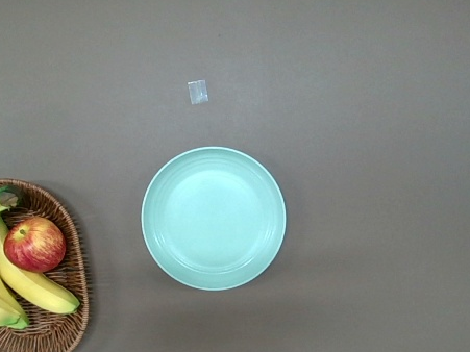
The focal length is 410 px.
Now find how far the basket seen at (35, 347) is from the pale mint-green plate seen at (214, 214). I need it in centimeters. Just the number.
33.2
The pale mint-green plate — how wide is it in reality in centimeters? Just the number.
19.5
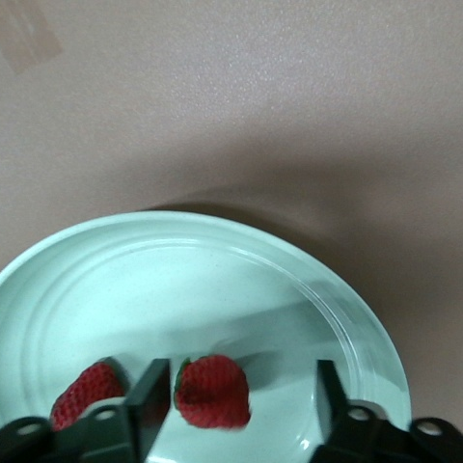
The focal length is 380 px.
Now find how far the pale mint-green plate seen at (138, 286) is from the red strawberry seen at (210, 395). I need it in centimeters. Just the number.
5.7
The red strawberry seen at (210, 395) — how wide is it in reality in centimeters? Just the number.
3.1
